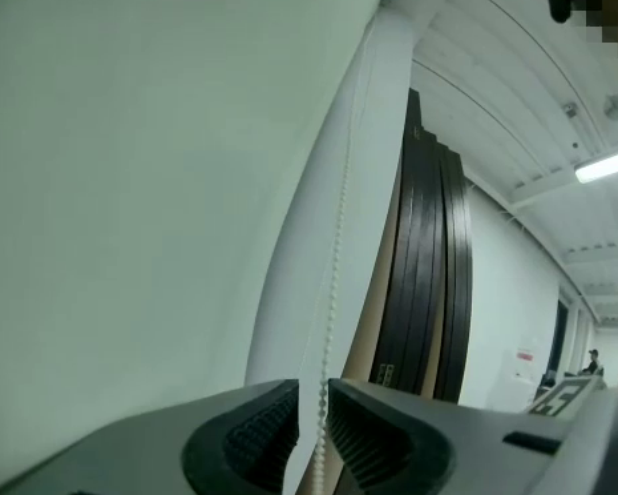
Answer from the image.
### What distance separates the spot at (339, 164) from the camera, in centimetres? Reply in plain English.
The camera sees the spot at (339, 164) at a depth of 39.8 cm.

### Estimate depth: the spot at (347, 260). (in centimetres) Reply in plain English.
The estimated depth of the spot at (347, 260) from the camera is 35.9 cm.

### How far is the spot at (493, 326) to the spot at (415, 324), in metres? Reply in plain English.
The distance separating the spot at (493, 326) and the spot at (415, 324) is roughly 2.120 m.

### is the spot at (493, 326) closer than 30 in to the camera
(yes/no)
no

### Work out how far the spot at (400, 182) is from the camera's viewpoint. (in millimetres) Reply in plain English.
The spot at (400, 182) is at a depth of 499 mm.

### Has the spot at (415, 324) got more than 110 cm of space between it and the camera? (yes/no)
no

